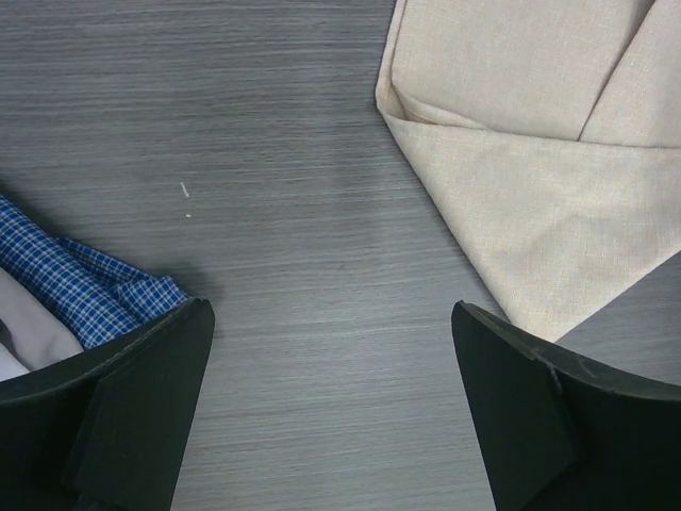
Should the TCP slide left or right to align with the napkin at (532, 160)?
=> right
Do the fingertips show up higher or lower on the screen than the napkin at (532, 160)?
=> lower
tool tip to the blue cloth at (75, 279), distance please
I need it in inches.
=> 7.6 inches
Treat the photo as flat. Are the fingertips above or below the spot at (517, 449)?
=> above
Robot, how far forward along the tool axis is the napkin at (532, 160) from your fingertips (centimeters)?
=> 16.0 centimeters
